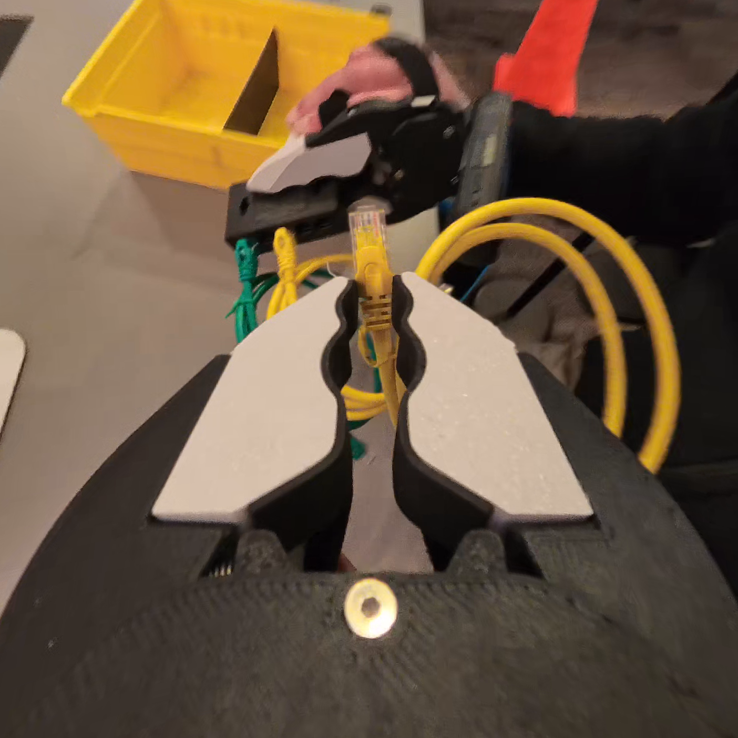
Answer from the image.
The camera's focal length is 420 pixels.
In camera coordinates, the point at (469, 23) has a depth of 157.3 cm.
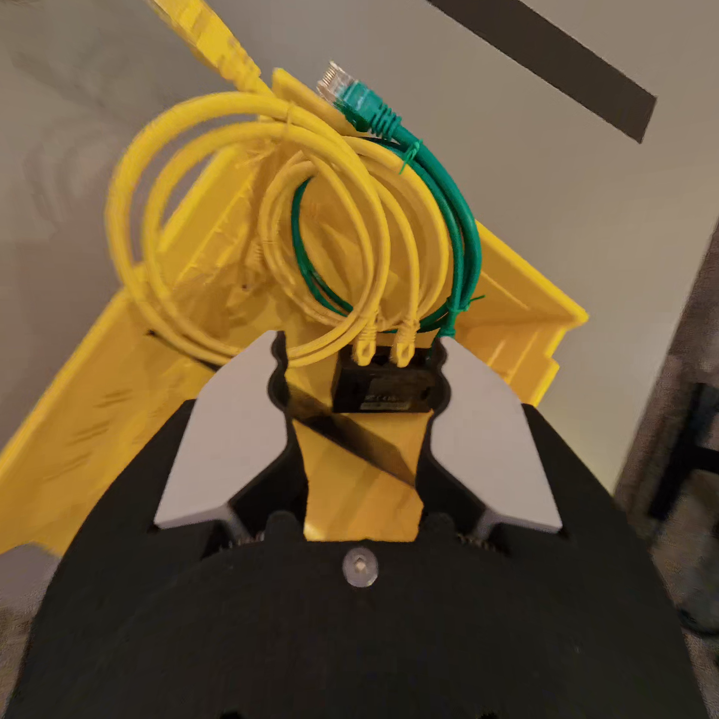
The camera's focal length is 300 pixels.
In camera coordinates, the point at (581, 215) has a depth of 28.9 cm.
